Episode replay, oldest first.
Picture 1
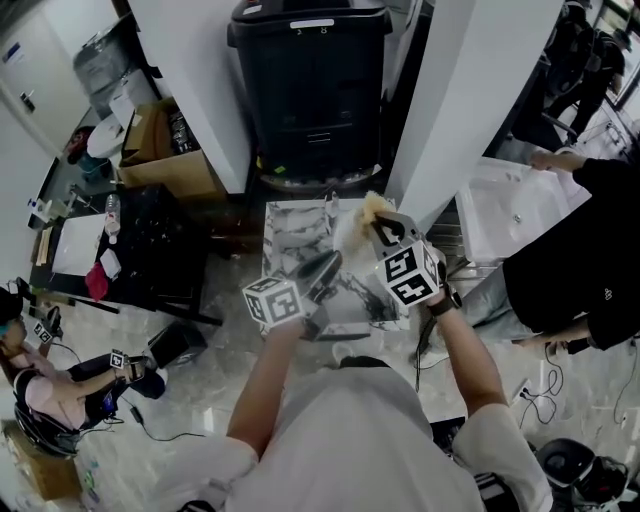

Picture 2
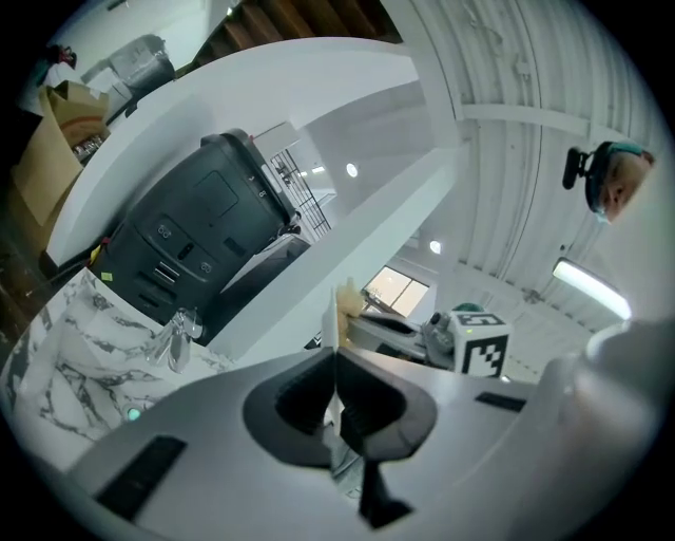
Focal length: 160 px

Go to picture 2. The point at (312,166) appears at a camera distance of 5162 millimetres.
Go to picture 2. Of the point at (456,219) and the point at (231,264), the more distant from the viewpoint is the point at (456,219).
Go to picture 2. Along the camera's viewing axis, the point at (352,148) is 4062 millimetres out.
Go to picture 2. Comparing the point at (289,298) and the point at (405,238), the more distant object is the point at (405,238).
